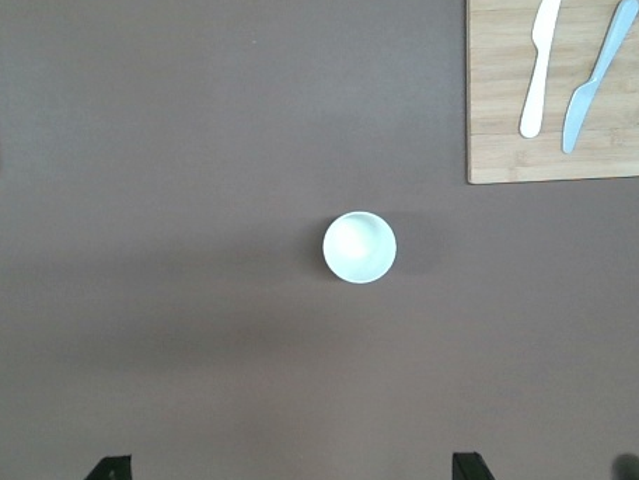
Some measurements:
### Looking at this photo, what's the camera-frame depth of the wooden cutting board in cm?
61.5 cm.

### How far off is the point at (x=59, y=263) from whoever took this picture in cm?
66.8 cm.

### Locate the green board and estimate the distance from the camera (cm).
Green board not visible.

